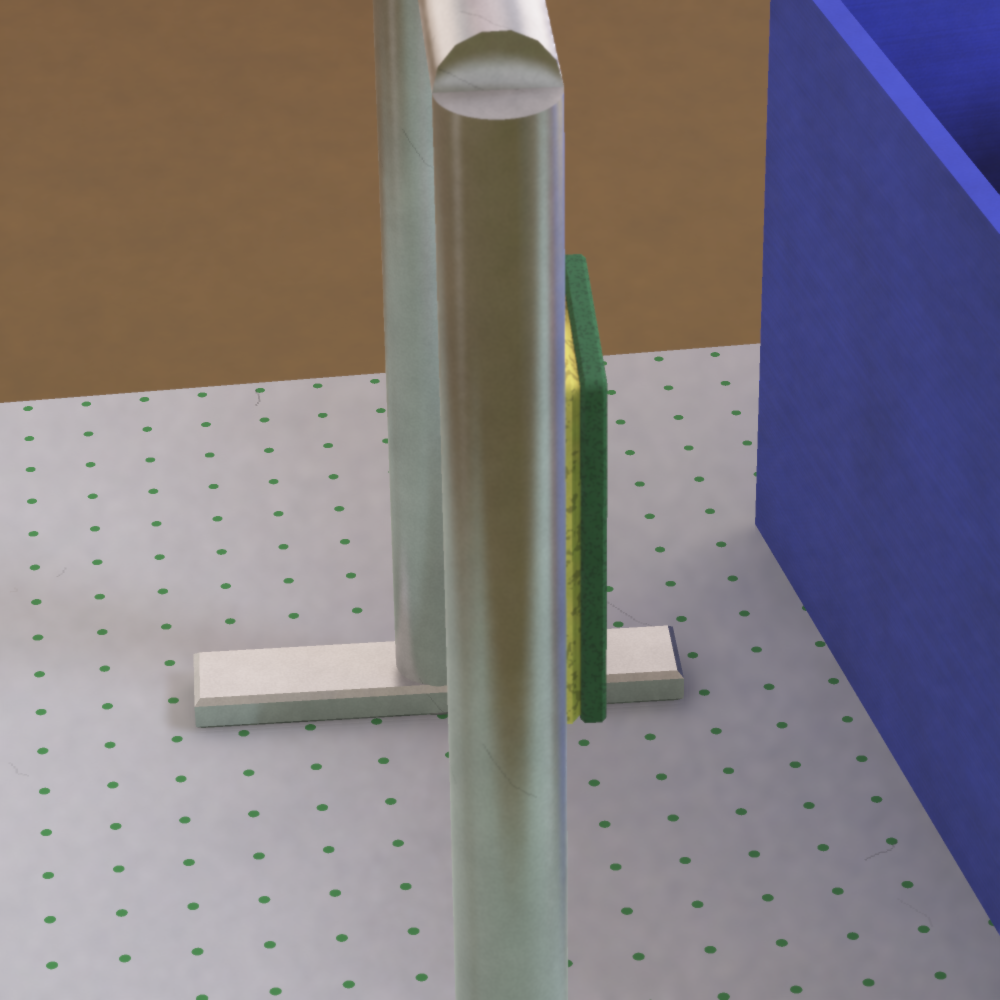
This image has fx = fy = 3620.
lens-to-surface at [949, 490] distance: 1074mm
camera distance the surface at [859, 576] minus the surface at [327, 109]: -2183mm
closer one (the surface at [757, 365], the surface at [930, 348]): The surface at [930, 348]
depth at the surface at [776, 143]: 1191mm
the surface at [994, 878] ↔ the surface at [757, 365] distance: 337mm
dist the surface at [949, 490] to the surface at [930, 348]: 42mm
